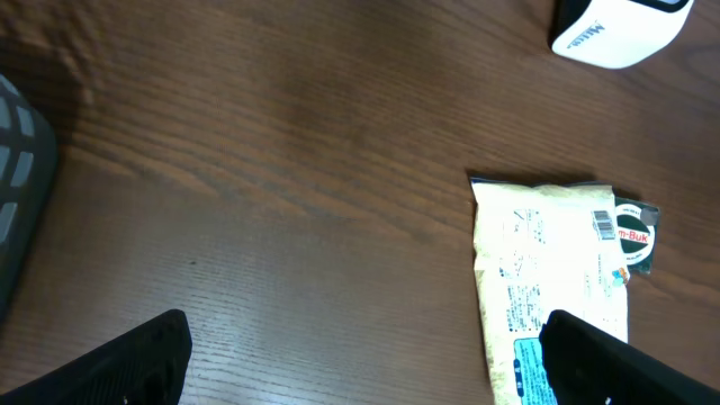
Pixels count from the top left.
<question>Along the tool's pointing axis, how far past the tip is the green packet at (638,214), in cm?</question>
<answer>22.2 centimetres from the fingertips.</answer>
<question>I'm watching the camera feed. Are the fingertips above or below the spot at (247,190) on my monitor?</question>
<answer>In the 2D image, the fingertips are below the spot at (247,190).</answer>
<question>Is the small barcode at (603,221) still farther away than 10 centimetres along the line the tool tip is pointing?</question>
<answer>Yes.</answer>
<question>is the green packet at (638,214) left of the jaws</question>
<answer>No.</answer>
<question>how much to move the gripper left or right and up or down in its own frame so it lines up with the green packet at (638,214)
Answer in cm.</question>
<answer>To center the green packet at (638,214) on the tool axis, the gripper moves 25.1 centimetres right and 8.2 centimetres down.</answer>
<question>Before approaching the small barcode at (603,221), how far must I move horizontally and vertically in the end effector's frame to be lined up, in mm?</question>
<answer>It's 198 millimetres right and 72 millimetres down in the gripper's frame.</answer>
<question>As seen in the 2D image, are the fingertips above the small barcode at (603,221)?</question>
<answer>No.</answer>
